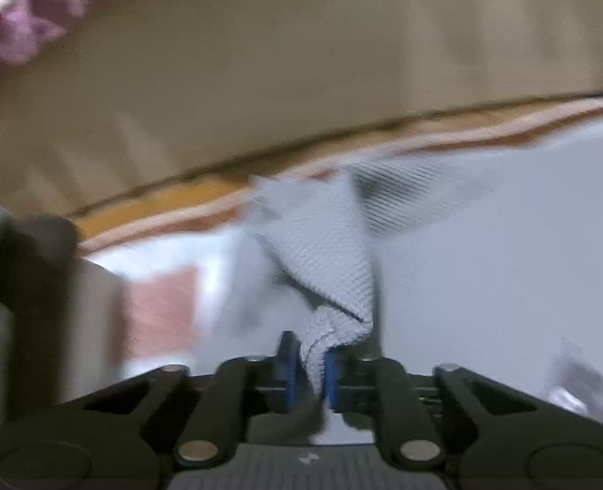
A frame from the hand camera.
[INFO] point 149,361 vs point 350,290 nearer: point 350,290
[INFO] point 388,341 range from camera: 5.9 inches
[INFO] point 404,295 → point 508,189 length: 3.2 inches
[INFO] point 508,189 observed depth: 6.7 inches
